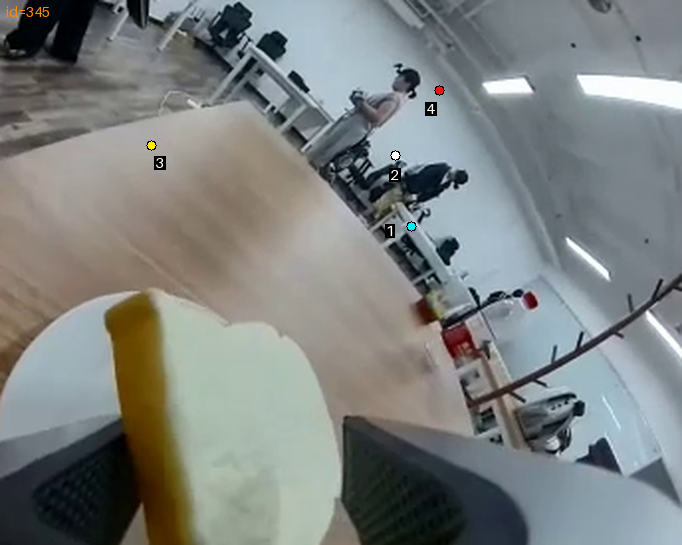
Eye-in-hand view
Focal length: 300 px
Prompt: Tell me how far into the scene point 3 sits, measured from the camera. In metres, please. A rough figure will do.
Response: 0.3 metres.

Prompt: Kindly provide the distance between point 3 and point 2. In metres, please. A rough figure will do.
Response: 6.4 metres.

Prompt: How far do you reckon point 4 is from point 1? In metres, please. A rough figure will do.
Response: 3.3 metres.

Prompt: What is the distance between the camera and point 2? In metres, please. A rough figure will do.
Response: 6.1 metres.

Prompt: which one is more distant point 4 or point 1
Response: Point 4.

